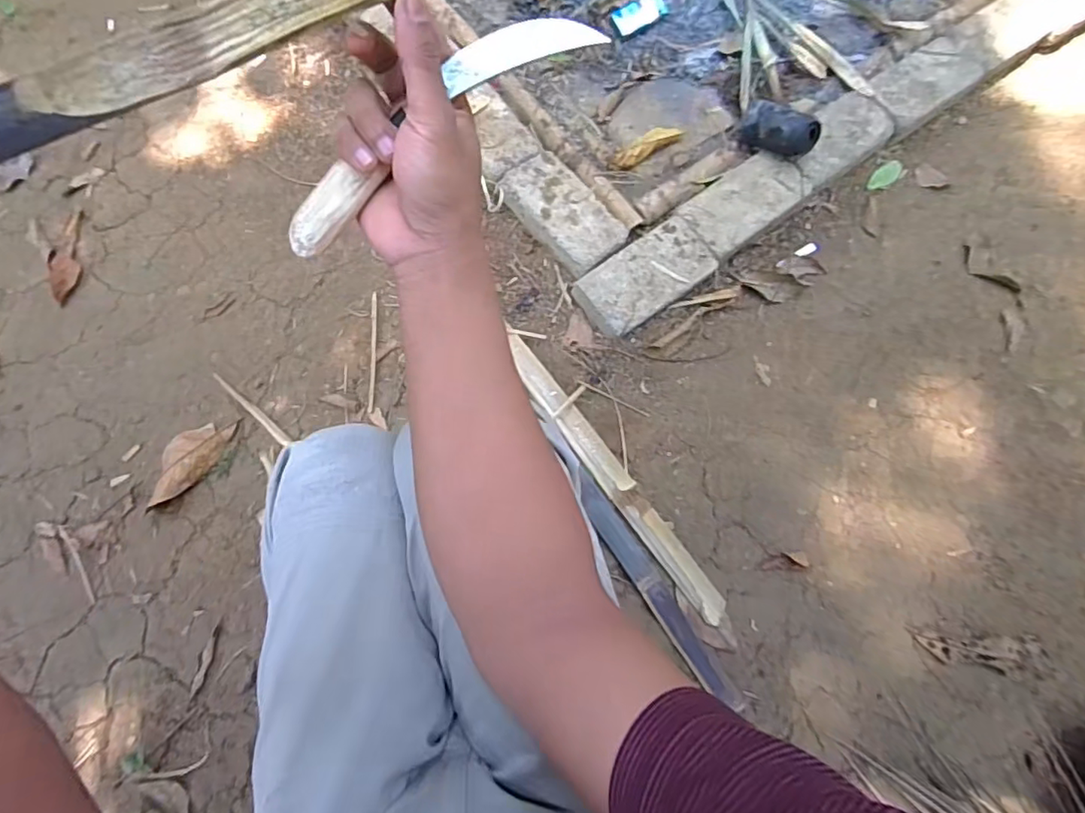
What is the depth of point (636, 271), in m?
0.883
